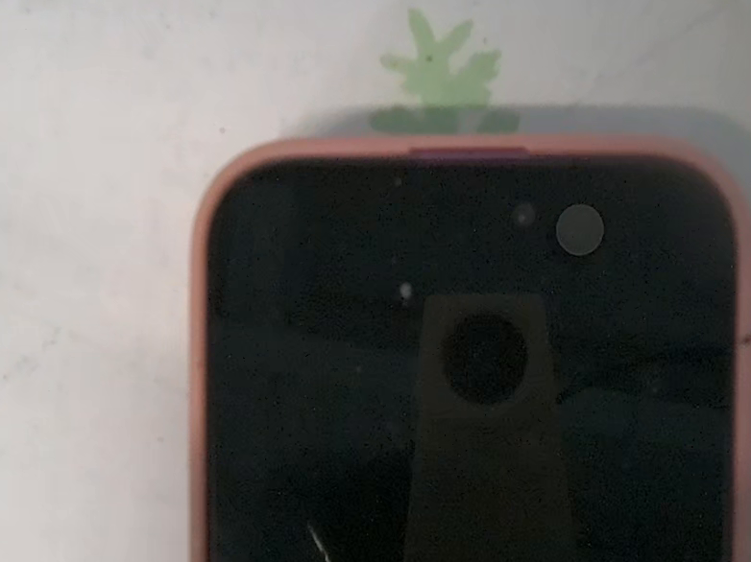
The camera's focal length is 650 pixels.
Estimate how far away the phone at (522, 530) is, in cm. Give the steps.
Actual size ~ 7.3 cm
Edge pixels: (193, 530), (748, 530)
Size in pixels = 748 - 193 = 555 px
Depth = focal length * actual size / size in pixels = 650 * 7.3 / 555 = 8.5 cm
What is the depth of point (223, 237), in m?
0.088
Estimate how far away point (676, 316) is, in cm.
8.5
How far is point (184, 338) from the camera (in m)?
0.102
